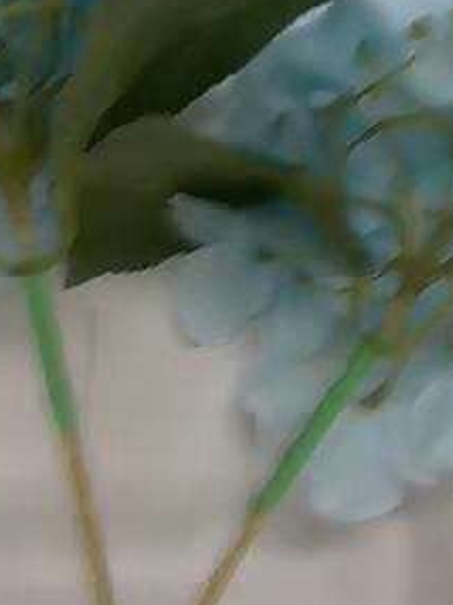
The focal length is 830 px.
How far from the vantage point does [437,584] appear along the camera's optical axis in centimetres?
29.7

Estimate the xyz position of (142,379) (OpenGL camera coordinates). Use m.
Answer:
(-0.027, -0.024, -0.265)

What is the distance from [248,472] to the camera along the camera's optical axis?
27.3cm

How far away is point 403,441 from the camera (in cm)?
26.2

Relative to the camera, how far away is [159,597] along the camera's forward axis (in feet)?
0.869

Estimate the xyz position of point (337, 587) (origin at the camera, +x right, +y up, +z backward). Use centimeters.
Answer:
(3.5, -9.2, -28.7)

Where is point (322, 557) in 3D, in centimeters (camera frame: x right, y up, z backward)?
(3.0, -8.2, -28.5)

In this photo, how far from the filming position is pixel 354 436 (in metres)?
0.264

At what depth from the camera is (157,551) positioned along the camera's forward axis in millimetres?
265

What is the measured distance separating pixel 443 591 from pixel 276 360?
105 millimetres

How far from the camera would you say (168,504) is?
0.266 m

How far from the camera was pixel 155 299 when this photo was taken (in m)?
0.266

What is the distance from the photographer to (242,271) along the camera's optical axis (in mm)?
245
